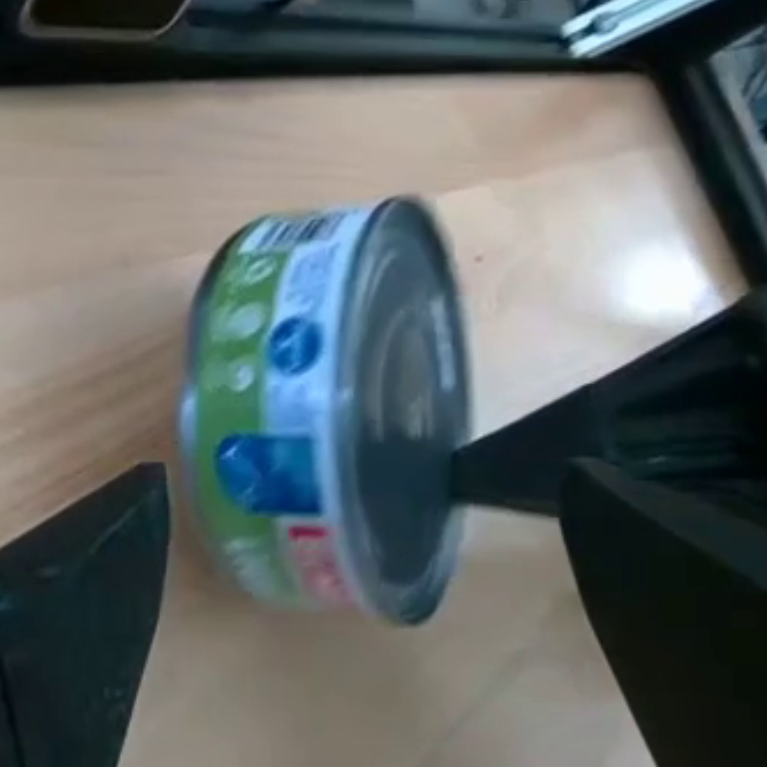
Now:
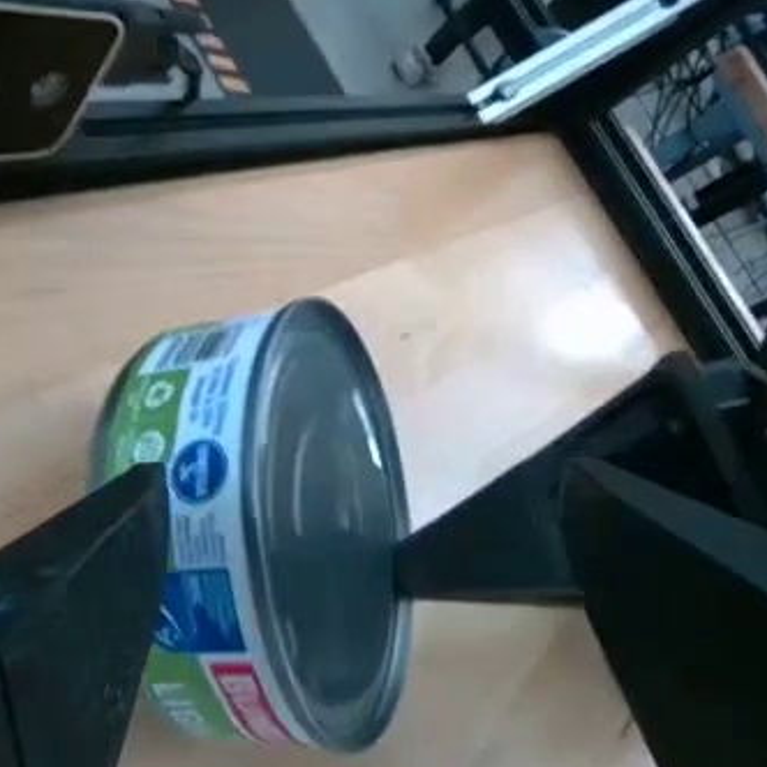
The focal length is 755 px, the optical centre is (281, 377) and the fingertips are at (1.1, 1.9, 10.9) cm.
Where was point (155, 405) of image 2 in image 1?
[254, 282]
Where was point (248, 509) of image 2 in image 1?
[337, 387]
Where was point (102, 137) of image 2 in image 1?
[205, 28]
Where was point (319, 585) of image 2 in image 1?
[388, 472]
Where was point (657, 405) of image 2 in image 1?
[736, 340]
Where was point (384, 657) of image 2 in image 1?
[437, 548]
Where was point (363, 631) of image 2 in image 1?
[422, 522]
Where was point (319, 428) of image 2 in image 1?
[404, 326]
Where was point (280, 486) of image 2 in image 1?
[364, 373]
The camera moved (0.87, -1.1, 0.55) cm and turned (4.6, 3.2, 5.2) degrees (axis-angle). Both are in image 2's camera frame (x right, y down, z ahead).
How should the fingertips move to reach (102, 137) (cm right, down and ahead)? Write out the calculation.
In image 1: (205, 28)
Lens distortion: small
Without the rotation = (205, 28) rotated by (-4.6, -3.2, -5.2) degrees = (137, 106)
Parallax in x = 137 - 102 = 35 px
Pixels from centre = 137 - 281 = -144 px
Depth = (focal length · move right - pixels from centre · move ahead) / parallax = (755 · 0.87 - (-144) · 0.55) / 35 = (656.85 - (-79.2)) / 35 = 736.05 / 35 = 21.0 cm
Right of the camera = (x - centre x) · depth / focal length = (102 - 281) · 21.0 / 755 = -5.0 cm
Down from the camera = (y - centre y) · depth / focal length = (137 - 377) · 21.0 / 755 = -6.7 cm
Offset = (right, down, depth) - fingertips = (-5.0, -6.7, 21.0) - (1.1, 1.9, 10.9) = (-6.1, -8.6, 10.1) cm
Would closing now pinch that exact spot? no
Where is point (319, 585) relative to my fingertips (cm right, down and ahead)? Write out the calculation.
In image 1: (388, 472)
Lens distortion: small
Without the rotation = (388, 472) rotated by (-4.6, -3.2, -5.2) degrees = (357, 525)
Parallax in y = 525 - 585 = -60 px
Pixels from centre = 525 - 377 = 148 px
Depth = (focal length · move down - pixels from centre · move ahead) / parallax = (755 · (-1.1) - 148 · 0.55) / (-60) = (-830.5 - 81.4) / (-60) = -911.9 / (-60) = 15.2 cm
Right of the camera = (x - centre x) · depth / focal length = (319 - 281) · 15.2 / 755 = 0.8 cm
Down from the camera = (y - centre y) · depth / focal length = (585 - 377) · 15.2 / 755 = 4.2 cm
Offset = (right, down, depth) - fingertips = (0.8, 4.2, 15.2) - (1.1, 1.9, 10.9) = (-0.3, 2.3, 4.3) cm
Would closing now pinch that exact spot? no
